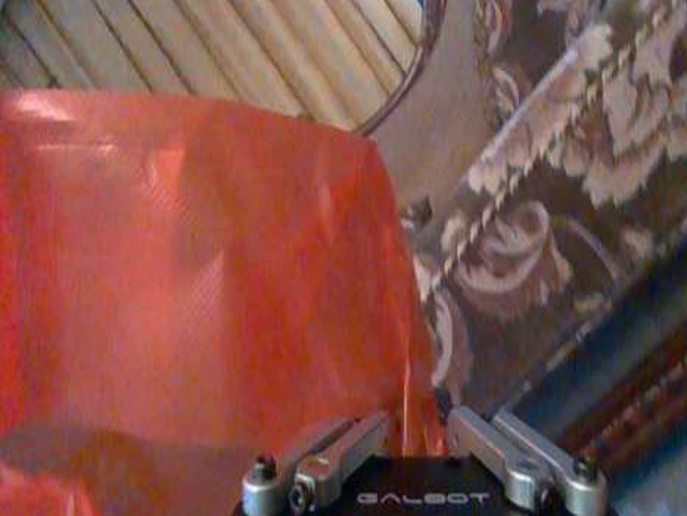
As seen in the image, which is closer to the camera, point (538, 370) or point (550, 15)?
point (538, 370)

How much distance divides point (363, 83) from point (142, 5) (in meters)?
1.10

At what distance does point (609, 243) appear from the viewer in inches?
22.03

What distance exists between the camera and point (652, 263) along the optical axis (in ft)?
1.80

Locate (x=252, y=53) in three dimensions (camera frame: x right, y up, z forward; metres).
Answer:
(-0.415, 0.711, 2.249)

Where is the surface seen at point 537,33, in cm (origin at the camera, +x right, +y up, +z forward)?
(46.2, 40.2, 109.7)

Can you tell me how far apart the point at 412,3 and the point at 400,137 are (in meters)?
0.75

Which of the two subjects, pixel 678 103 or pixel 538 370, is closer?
pixel 678 103

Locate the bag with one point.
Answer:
(170,282)

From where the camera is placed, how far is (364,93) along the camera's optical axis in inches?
86.38

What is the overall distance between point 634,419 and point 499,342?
0.24 meters

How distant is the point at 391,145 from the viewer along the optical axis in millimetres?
1556

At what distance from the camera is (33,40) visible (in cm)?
251.3

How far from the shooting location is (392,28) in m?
2.09

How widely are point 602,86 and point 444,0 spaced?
3.446 feet

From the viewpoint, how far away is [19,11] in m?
2.51

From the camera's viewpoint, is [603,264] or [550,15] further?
[550,15]

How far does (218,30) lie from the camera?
2.26 metres
